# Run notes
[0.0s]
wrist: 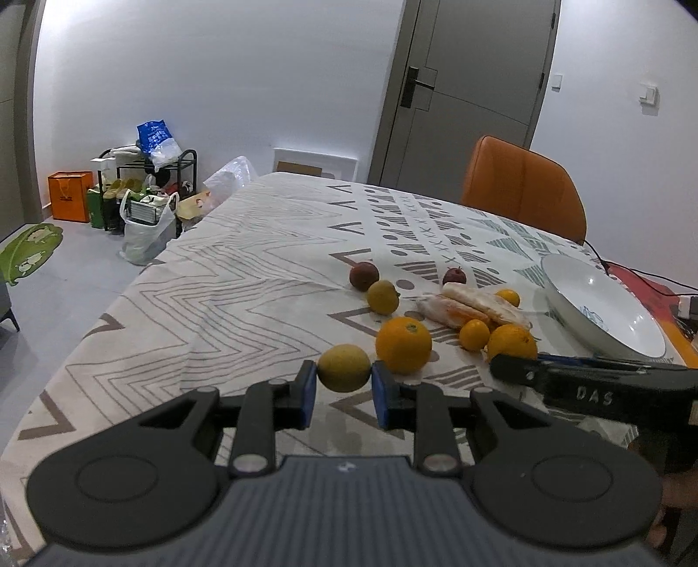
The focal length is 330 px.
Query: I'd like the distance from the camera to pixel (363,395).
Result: About 19.5 centimetres
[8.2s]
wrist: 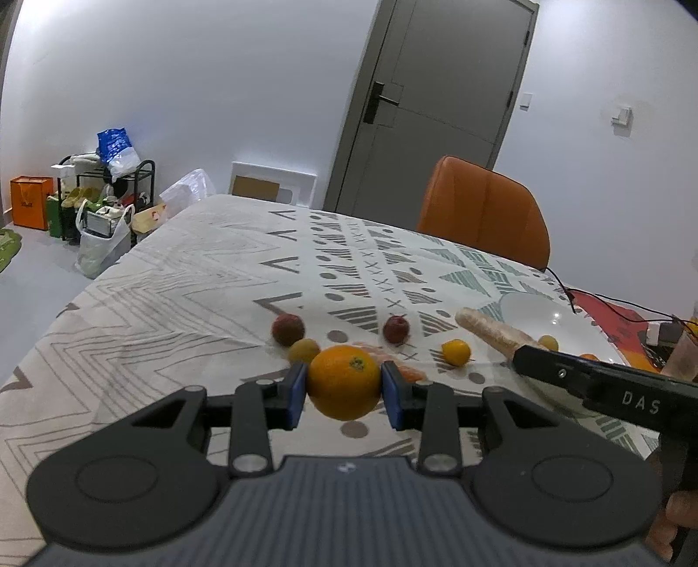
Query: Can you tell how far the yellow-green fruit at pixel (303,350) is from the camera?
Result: About 22.5 centimetres
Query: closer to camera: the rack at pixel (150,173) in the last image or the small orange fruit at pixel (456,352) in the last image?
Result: The small orange fruit
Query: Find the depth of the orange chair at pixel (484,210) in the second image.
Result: About 87.7 centimetres
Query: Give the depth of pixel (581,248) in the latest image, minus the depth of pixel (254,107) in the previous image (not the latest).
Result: -49.3 centimetres
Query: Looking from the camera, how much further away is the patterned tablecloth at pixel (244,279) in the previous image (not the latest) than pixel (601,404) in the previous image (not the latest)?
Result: About 15.7 centimetres
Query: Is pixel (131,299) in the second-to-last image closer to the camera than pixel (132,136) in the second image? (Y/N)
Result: Y
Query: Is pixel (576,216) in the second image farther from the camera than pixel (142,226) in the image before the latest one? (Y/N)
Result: N
